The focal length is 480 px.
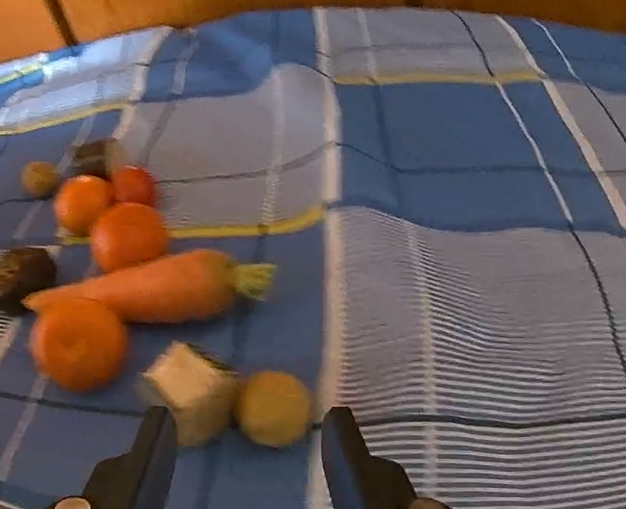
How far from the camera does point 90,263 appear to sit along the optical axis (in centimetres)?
24.5

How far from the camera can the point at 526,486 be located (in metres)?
0.14

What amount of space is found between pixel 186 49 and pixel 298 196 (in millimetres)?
239

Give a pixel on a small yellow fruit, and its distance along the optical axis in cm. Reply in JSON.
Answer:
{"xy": [274, 408], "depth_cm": 15.4}

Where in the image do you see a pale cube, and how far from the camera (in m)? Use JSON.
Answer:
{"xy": [190, 389], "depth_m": 0.151}

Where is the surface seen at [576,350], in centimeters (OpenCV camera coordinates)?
(11.1, 3.7, 17.5)

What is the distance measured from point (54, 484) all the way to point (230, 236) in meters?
0.15

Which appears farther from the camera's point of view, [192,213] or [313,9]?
[313,9]

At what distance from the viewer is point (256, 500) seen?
0.485 feet

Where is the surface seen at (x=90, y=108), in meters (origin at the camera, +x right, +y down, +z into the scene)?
(-0.191, -0.133, 0.374)

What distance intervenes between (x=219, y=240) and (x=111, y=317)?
0.08m

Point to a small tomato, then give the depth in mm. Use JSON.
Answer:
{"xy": [135, 186], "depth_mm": 258}

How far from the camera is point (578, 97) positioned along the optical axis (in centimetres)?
30.5

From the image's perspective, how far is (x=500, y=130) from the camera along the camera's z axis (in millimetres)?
286

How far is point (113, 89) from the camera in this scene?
0.38 meters

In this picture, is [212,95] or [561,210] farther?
[212,95]

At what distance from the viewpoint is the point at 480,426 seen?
0.15 m

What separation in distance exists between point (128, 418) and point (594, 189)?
0.27 m

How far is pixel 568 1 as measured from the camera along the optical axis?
0.42 m

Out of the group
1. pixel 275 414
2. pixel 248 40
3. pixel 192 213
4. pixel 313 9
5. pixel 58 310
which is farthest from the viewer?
pixel 313 9

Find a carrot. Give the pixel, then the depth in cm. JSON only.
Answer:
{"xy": [150, 287], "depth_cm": 19.7}
